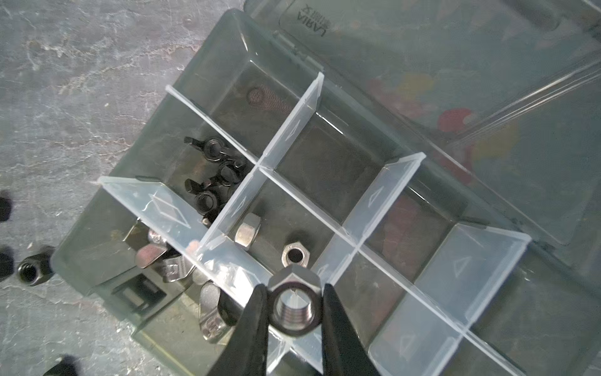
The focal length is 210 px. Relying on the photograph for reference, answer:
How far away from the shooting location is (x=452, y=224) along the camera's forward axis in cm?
17.2

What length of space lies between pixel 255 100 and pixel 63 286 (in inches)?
8.94

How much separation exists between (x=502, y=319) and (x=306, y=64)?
0.237m

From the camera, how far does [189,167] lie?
0.181 m

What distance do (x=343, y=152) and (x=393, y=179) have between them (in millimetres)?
53

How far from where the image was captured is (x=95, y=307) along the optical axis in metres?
0.183

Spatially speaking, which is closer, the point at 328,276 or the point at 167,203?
the point at 328,276

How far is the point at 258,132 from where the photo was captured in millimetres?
180

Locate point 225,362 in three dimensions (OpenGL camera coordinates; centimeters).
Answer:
(-1.7, -4.0, -5.0)

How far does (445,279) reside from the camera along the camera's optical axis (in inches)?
5.81

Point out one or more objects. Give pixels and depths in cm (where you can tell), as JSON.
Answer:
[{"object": "silver hex nut", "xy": [295, 307]}, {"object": "open organizer box", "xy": [156, 130], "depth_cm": 14.2}]

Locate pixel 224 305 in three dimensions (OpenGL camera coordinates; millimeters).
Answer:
(-58, -94, -172)

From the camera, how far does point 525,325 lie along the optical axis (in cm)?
17.0

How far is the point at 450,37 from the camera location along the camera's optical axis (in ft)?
0.581

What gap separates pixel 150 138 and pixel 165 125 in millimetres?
13

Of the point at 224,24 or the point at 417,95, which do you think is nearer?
the point at 224,24

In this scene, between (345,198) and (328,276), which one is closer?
(328,276)

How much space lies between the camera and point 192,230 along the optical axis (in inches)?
5.72
